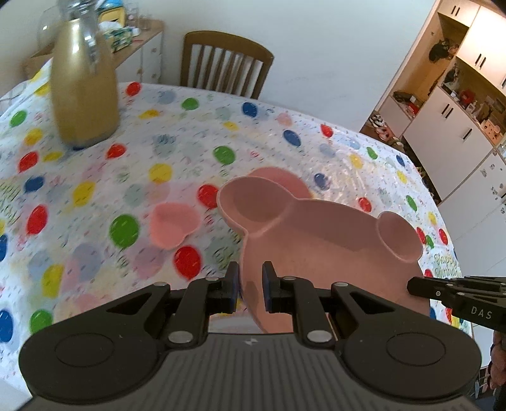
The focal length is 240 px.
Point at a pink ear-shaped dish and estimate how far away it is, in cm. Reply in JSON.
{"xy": [173, 221], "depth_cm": 31.6}
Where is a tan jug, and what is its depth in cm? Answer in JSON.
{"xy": [83, 74], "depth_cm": 25.3}
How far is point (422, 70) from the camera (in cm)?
198.1
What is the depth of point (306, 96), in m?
1.199
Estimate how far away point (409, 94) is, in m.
2.160
